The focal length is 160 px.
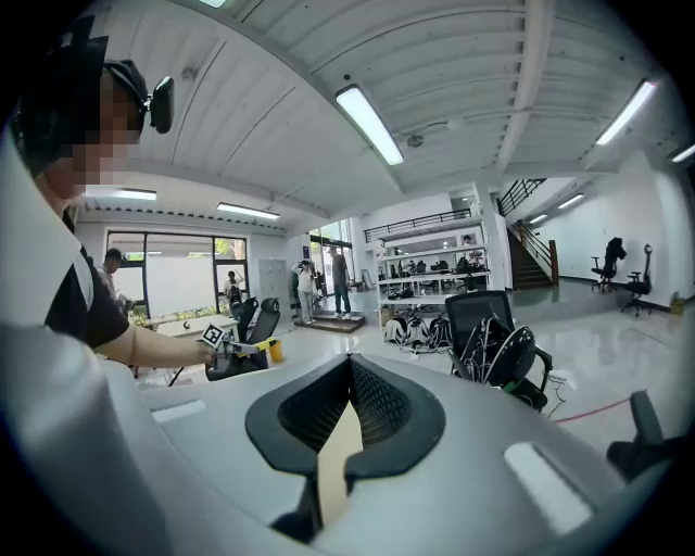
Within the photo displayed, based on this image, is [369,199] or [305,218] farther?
[305,218]

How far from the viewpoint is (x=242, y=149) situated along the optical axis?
154.4 cm

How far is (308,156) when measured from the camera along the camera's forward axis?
1.97m

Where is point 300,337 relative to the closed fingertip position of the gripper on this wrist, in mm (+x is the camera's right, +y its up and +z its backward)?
(-1026, -1271, -3183)

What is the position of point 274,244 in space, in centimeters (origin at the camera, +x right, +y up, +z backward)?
(-235.2, 95.5, -486.0)

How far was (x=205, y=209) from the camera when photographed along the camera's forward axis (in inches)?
107.38

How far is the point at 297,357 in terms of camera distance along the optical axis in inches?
94.78

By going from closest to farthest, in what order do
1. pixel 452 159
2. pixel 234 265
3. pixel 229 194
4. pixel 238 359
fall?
pixel 238 359
pixel 452 159
pixel 229 194
pixel 234 265

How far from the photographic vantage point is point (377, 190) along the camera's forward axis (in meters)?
3.18

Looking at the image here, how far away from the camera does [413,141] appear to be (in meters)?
1.40

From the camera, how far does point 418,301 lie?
2.64m

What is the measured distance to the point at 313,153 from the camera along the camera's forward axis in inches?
75.49

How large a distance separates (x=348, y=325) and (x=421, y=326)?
5.558 feet

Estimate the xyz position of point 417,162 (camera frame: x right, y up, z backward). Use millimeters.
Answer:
(1127, 1852, -2263)

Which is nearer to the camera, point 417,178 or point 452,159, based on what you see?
point 452,159

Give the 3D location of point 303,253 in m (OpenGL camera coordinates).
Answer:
(-1.598, 0.762, -5.634)

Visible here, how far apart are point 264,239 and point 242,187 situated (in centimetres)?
253.8

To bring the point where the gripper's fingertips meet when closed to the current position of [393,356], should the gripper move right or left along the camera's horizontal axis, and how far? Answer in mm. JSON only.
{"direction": "right", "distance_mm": 641}

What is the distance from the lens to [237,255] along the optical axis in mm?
4129

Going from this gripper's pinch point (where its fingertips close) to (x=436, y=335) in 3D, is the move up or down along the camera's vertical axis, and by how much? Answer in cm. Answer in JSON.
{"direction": "down", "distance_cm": 82.3}

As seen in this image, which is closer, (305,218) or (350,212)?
(350,212)

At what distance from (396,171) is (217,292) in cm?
490.4

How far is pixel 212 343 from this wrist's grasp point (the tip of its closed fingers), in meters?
0.54

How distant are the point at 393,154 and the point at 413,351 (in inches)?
100.70

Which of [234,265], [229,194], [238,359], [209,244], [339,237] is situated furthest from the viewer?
[339,237]

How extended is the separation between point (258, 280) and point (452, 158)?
4.92 m

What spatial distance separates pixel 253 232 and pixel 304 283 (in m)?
2.21
